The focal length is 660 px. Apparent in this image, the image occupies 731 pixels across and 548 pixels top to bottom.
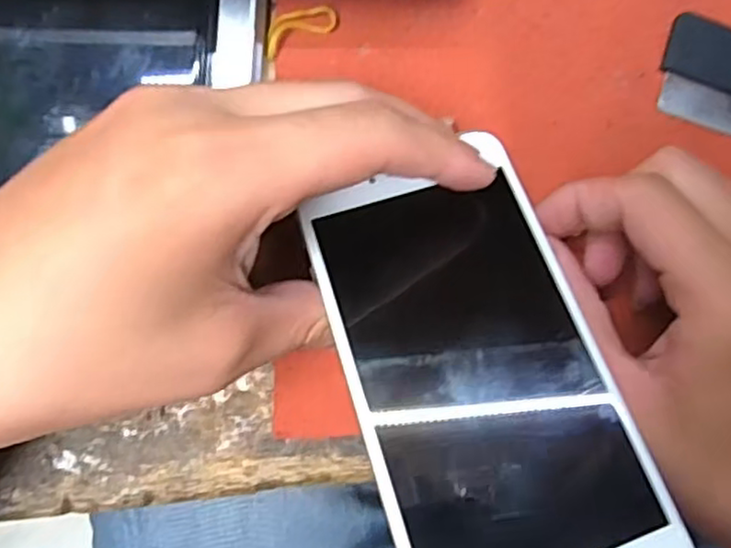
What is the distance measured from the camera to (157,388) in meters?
0.175

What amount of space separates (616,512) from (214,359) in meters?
0.117

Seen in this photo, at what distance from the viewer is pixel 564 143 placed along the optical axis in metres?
0.244

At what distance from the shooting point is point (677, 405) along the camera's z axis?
0.193 meters

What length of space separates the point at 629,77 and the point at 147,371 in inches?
7.78

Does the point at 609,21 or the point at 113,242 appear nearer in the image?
the point at 113,242

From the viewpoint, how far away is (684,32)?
241 millimetres

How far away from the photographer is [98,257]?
155 millimetres

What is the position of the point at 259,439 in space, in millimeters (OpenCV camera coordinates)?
(-36, 57, 245)

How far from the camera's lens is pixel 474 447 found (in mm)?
192

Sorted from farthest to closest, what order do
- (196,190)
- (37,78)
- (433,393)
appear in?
(37,78) > (433,393) > (196,190)

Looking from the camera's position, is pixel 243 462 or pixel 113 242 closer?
pixel 113 242

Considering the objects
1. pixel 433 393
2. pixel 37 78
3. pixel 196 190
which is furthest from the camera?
pixel 37 78

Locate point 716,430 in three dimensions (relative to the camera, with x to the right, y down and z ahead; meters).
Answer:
(0.102, 0.046, 0.187)

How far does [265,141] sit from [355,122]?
0.079 ft

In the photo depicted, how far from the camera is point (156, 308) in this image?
0.164 meters

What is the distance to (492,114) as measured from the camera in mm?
241

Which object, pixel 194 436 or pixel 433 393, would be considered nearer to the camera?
pixel 433 393

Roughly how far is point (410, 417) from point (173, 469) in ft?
0.310

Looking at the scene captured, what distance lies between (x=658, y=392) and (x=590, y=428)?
25 mm

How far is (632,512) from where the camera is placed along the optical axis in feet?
0.607

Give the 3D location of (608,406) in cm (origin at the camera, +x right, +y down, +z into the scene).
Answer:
(7.3, 4.0, 19.6)

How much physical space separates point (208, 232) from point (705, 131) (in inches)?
7.63
